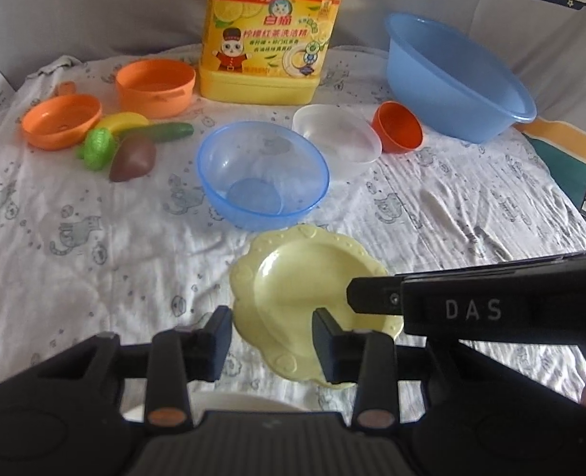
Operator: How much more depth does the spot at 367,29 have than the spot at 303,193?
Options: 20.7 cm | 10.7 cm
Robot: 20.7 cm
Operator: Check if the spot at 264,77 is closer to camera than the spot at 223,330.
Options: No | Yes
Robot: No
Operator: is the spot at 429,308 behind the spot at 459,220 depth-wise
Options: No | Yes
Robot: No
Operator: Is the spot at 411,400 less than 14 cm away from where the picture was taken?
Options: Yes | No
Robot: No
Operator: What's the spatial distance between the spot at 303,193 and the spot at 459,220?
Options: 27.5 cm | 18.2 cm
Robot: 18.2 cm
